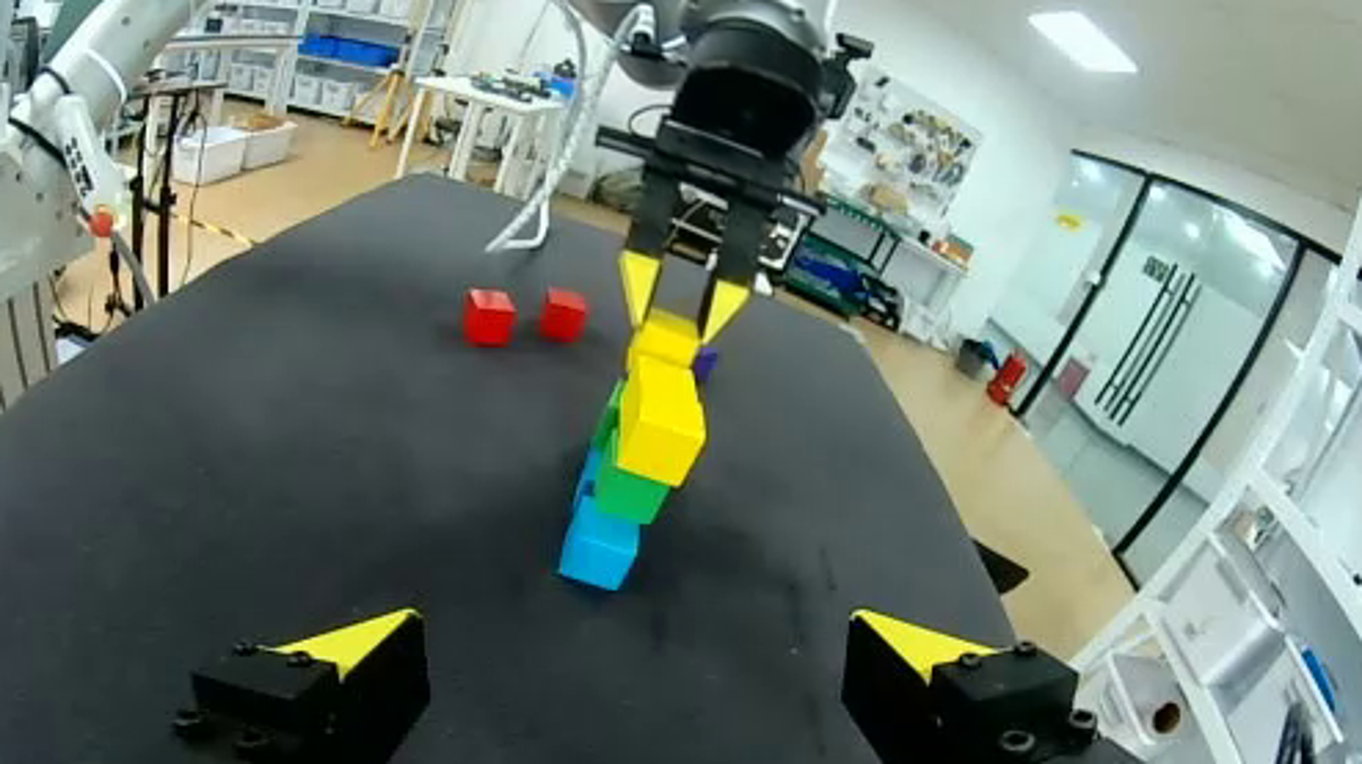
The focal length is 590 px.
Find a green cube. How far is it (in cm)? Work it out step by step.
Location: (629, 497)
Edge pixels: (602, 462), (653, 516)
Apparent size = sqrt((653 - 602)**2 + (516 - 462)**2) = 74 px
Physical size ~ 3.6 cm
Distance = focal length * physical size / apparent size = 590 * 3.6 / 74 = 28.7 cm
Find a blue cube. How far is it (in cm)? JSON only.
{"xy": [599, 547], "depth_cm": 26.1}
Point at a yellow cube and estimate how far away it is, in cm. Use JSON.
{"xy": [660, 406], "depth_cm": 25.8}
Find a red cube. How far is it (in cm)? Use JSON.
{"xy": [489, 313], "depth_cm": 40.6}
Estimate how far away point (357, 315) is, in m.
0.382
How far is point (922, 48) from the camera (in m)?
3.514
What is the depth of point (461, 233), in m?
0.581
